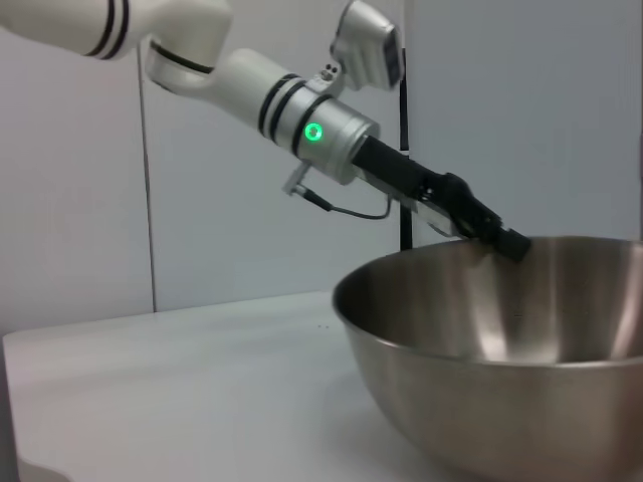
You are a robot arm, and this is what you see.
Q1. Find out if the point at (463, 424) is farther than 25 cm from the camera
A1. yep

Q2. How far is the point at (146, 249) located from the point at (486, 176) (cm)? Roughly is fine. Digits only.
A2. 48

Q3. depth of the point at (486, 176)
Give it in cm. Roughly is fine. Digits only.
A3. 87

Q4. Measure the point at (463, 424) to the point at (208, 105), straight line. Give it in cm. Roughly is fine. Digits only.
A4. 61

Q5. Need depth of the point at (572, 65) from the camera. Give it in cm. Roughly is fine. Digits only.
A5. 73

